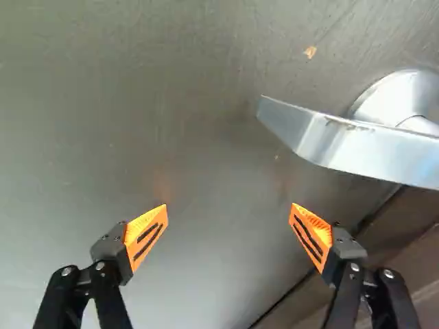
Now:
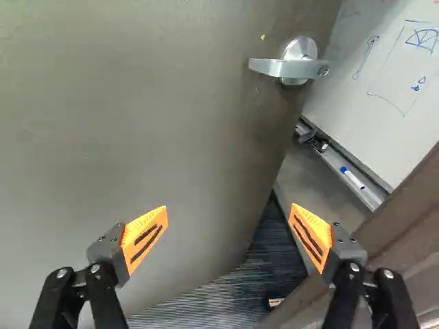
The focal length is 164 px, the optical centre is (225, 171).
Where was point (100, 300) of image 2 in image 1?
on the gripper
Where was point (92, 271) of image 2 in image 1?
on the gripper
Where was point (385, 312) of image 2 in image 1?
on the gripper
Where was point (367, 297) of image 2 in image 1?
on the gripper
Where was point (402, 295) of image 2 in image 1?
on the gripper
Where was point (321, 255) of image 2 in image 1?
on the gripper
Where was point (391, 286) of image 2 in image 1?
on the gripper
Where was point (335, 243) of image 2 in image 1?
on the gripper
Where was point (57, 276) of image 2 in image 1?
on the gripper
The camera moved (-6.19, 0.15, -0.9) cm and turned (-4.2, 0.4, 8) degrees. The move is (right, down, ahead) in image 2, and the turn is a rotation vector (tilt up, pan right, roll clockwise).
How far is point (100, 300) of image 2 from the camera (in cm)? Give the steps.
In image 1: it moves with the camera, so can't triangulate
Depth ≈ 8.5 cm
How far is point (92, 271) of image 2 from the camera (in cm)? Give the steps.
In image 1: it moves with the camera, so can't triangulate
Depth ≈ 9.8 cm
